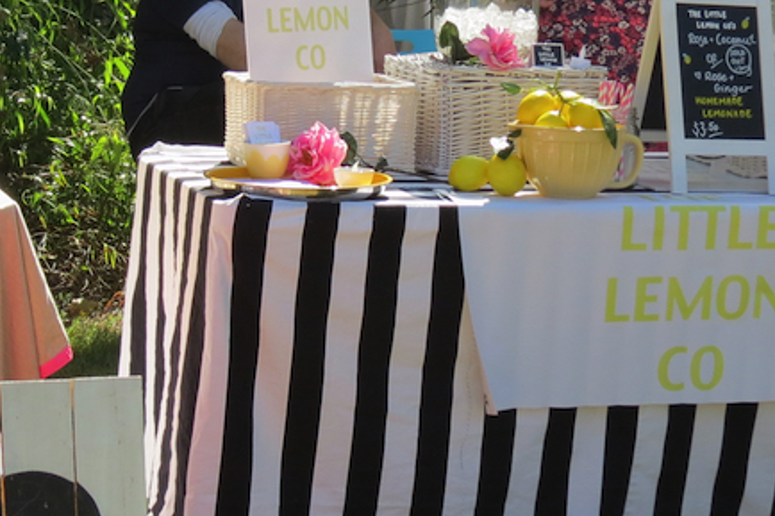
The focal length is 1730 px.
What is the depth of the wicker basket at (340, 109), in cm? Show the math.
Edge pixels: (225, 117), (415, 124)
True span ≈ 36.7 cm
Span in pixels = √((415 - 225)² + (124 - 117)²) = 190 px
Distance = focal length · true span / span in pixels = 1730 · 36.7 / 190 = 334.2 cm
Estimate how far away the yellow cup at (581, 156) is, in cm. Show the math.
Edge pixels: (518, 145), (644, 152)
True span ≈ 22.4 cm
Span in pixels = √((644 - 518)² + (152 - 145)²) = 126 px
Distance = focal length · true span / span in pixels = 1730 · 22.4 / 126 = 307.6 cm
